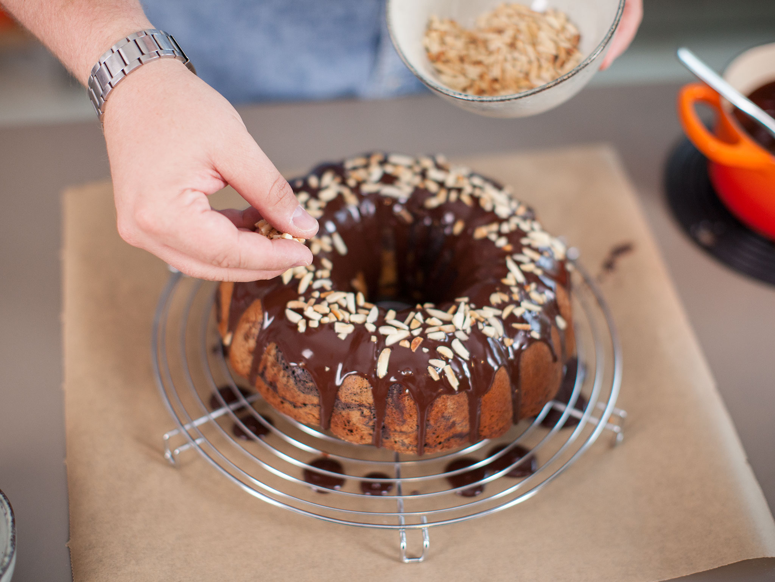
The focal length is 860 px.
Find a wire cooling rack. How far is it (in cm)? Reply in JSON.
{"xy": [403, 478], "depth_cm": 58.9}
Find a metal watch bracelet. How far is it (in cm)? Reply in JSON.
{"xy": [130, 62], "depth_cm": 49.5}
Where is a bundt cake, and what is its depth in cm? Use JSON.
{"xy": [408, 308], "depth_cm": 58.8}
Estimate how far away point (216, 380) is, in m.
0.638
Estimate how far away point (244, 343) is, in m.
0.586
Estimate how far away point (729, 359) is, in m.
0.665
